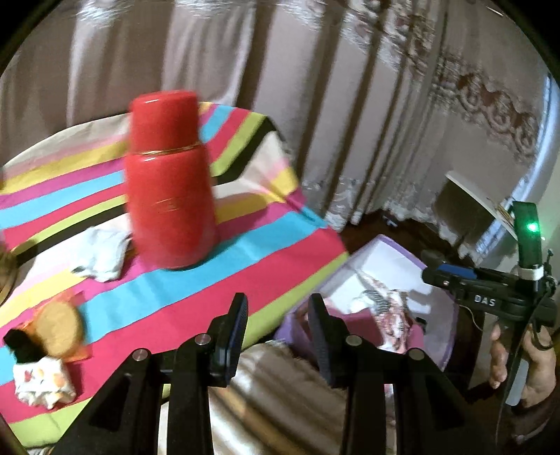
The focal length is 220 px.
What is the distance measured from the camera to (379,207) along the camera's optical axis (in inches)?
65.30

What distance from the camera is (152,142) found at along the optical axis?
17.8cm

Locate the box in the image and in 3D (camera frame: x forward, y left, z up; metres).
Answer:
(391, 245), at (0.415, -0.245, -0.009)

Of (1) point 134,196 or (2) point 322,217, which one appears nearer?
(1) point 134,196

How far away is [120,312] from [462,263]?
2152 mm

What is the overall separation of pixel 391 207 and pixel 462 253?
0.813 metres

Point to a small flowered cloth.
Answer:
[42,385]

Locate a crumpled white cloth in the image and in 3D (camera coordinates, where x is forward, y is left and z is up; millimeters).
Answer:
(102, 255), at (237, 253, -21)

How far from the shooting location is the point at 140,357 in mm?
61

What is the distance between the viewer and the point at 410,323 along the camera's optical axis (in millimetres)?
333

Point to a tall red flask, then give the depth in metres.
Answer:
(168, 182), 0.203 metres

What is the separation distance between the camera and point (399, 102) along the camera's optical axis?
2.691 ft

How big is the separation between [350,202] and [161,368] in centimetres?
118.6

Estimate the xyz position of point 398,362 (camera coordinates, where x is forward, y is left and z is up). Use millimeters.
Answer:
(63, -46, -46)

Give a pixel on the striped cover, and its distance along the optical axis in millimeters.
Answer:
[209,280], 286 millimeters

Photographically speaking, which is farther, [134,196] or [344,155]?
[344,155]

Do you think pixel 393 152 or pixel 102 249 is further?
pixel 393 152

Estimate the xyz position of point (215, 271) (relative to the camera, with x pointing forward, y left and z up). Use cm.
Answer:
(29.8, 8.8, -4.4)

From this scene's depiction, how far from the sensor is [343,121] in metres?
0.735

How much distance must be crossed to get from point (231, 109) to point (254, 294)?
0.455 m

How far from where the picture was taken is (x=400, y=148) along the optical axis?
1196 mm

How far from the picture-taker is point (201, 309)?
25.1cm
